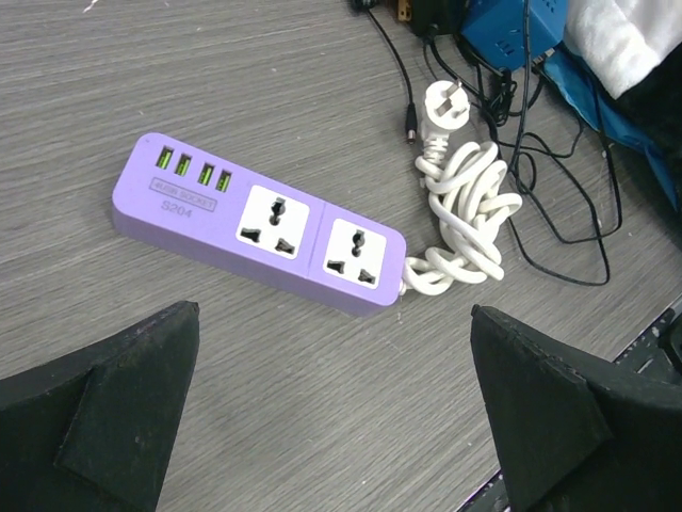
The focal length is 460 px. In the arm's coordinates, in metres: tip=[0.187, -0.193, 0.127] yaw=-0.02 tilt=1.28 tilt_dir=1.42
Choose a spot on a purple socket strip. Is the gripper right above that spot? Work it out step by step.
Purple socket strip: pixel (199, 207)
Going straight down, the gripper lands at: (250, 364)
Gap right in the picture ≈ -0.038 m
Gap up in the picture ≈ 0.071 m
Picture right, in the arm's axes = (cos(yaw), sin(yaw)) = (cos(-0.02), sin(-0.02)) = (1.000, -0.020)
Picture up, in the arm's axes = (-sin(yaw), cos(yaw)) = (0.020, 1.000)
Move = gap right × picture right + gap up × picture up = -0.038 × (1.000, -0.020) + 0.071 × (0.020, 1.000) = (-0.037, 0.072) m
New position = tip + move = (0.187, -0.193) + (-0.037, 0.072) = (0.150, -0.121) m
Length of the move = √((-0.037)² + 0.072²) = 0.081 m
Lined up (within 0.02 m)? 0.081 ≥ 0.02, so no
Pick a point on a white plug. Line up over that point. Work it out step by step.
White plug: pixel (447, 104)
Going straight down, the gripper lands at: (250, 364)
Gap right in the picture ≈ 0.104 m
Gap up in the picture ≈ 0.164 m
Picture right, in the arm's axes = (cos(yaw), sin(yaw)) = (cos(-0.02), sin(-0.02)) = (1.000, -0.020)
Picture up, in the arm's axes = (-sin(yaw), cos(yaw)) = (0.020, 1.000)
Move = gap right × picture right + gap up × picture up = 0.104 × (1.000, -0.020) + 0.164 × (0.020, 1.000) = (0.107, 0.162) m
New position = tip + move = (0.187, -0.193) + (0.107, 0.162) = (0.294, -0.031) m
Length of the move = √(0.107² + 0.162²) = 0.194 m
Lined up before moving (within 0.02 m)? 0.194 ≥ 0.02, so no
